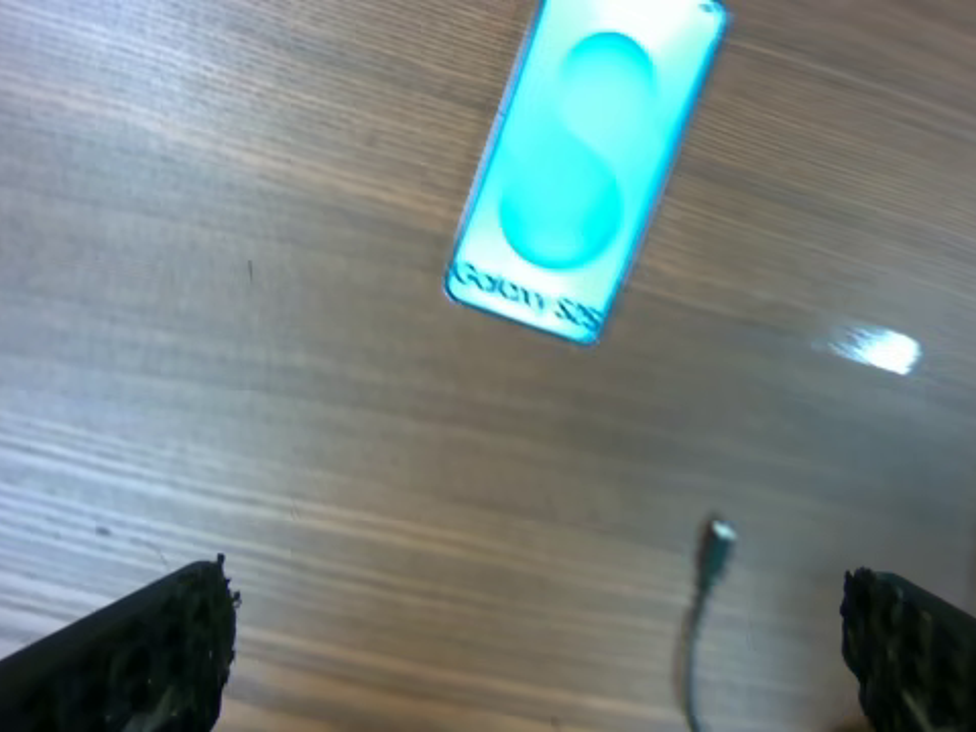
To aim at the phone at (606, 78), must I shift up or down in what my camera sees?
up
